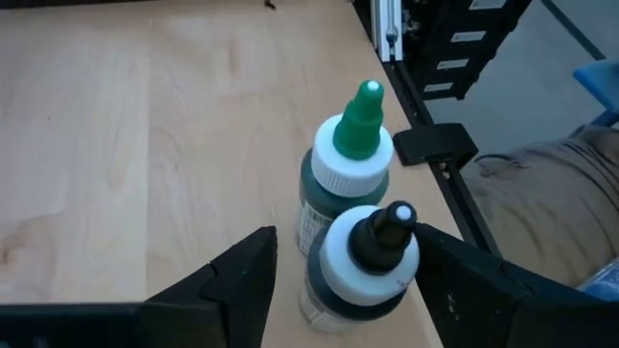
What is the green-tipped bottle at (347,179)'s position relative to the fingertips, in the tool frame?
0.1 centimetres right; 2.1 centimetres up; 0.4 centimetres back.
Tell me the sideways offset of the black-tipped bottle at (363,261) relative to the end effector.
0.3 centimetres right.
